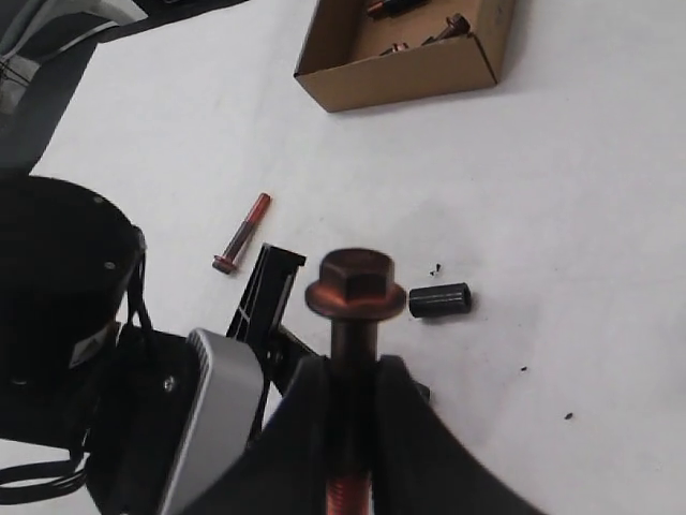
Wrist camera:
### Which is closer to the camera if you compare the spot at pixel [548, 54] and the loose copper bolt @ [241, 233]?
Between the spot at pixel [548, 54] and the loose copper bolt @ [241, 233], the one that comes first in depth is the spot at pixel [548, 54].

### How much farther from the viewer is the spot at pixel [143, 135] than the spot at pixel [552, 306], in inches?
Behind the spot at pixel [552, 306], at a greater camera distance, sits the spot at pixel [143, 135], by 11.3 inches.

### Which has the lower depth value, the spot at pixel [55, 380] or the spot at pixel [573, 340]?
Weighing the spot at pixel [55, 380] against the spot at pixel [573, 340] for camera distance, the nearer is the spot at pixel [55, 380].

